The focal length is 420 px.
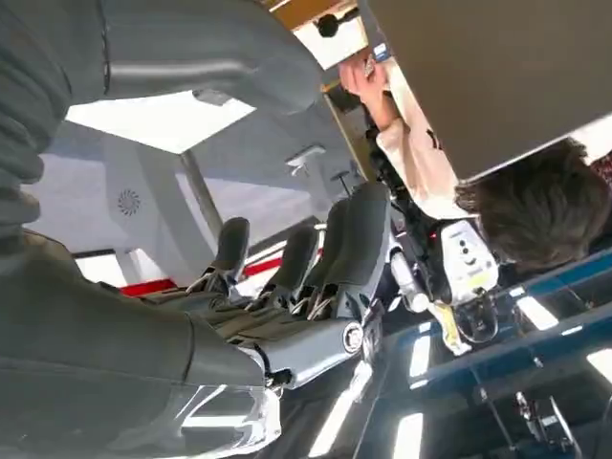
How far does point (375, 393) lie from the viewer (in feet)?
14.225

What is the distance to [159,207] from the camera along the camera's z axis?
1.501 meters

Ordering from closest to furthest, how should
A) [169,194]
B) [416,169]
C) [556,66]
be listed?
[556,66], [416,169], [169,194]

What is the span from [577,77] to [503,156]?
0.078 m

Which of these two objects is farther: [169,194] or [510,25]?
[169,194]

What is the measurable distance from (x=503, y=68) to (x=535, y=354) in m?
4.075

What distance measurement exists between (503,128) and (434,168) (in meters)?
0.667

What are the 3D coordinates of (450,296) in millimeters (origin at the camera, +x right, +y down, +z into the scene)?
(719, 334, 2019)

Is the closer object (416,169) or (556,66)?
(556,66)

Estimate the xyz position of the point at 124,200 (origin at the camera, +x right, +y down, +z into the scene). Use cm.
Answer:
(-65.5, -10.6, 152.4)

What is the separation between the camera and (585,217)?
63.5 centimetres

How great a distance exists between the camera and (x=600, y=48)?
295 millimetres

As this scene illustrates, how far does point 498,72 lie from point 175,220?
139.0cm

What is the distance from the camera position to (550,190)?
0.637m

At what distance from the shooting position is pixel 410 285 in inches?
79.60

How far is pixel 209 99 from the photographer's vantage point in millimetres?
519

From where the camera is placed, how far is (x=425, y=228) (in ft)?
6.790

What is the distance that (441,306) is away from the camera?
6.812ft

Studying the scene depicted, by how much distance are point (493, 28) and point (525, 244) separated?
1.464 ft

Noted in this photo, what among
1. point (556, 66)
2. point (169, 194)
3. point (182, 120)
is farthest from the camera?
point (169, 194)

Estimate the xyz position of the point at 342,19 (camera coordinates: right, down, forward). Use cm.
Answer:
(4.3, -24.4, 47.8)

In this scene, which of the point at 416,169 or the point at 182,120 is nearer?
the point at 182,120

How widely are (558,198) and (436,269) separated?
145.8cm
